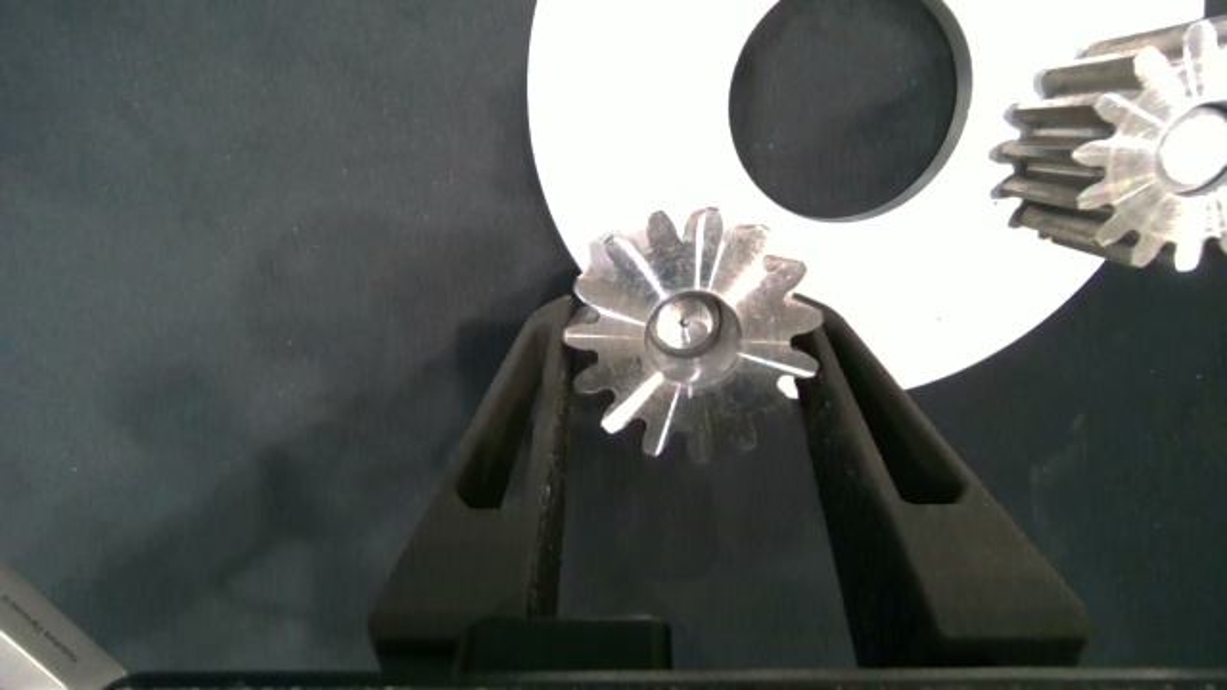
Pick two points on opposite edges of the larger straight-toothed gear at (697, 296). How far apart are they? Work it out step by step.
Physical size ≈ 3.7 cm
Endpoints: (680, 431), (709, 209)
Size in the image = √((709 − 680)² + (431 − 209)²) = 224 px
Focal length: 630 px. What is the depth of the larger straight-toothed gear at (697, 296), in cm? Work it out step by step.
Depth = focal length × physical size ÷ size in the image = 630 × 3.7 ÷ 224 = 10.4 cm
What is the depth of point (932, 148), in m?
0.139
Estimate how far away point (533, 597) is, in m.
0.068
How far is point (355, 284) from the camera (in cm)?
16.1
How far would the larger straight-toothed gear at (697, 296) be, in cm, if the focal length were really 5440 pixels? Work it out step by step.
Depth = focal length × physical size ÷ size in the image = 5440 × 3.7 ÷ 224 = 89.9 cm
